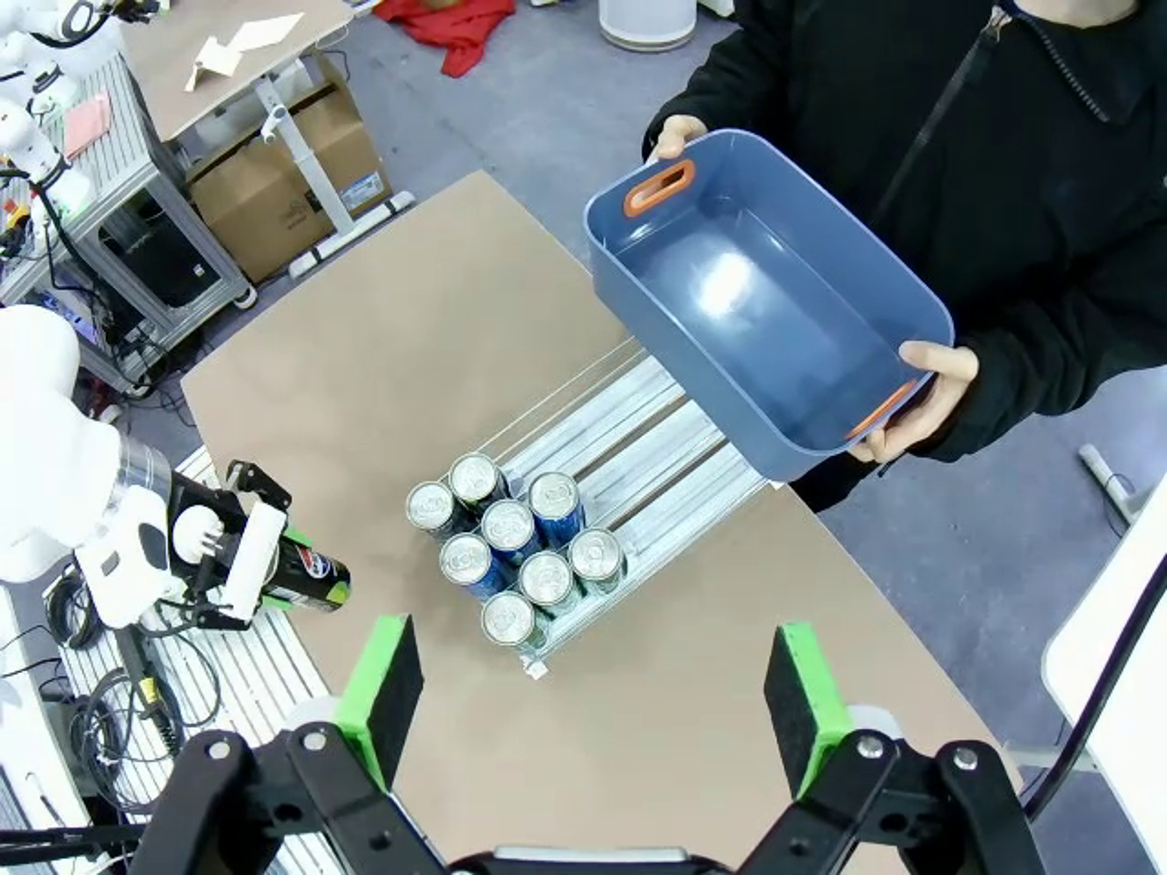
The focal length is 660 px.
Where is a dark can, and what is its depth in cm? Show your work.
Location: (507, 520)
Endpoints: (491, 505), (531, 555)
Apparent span = √((531 − 491)² + (555 − 505)²) = 64 px
True span ≈ 6.3 cm
Distance from the camera = focal length × true span / apparent span = 660 × 6.3 / 64 = 65.0 cm
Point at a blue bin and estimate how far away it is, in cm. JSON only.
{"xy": [775, 308], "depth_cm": 58.5}
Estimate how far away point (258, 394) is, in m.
0.880
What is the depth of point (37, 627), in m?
1.572
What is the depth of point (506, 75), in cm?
228.9
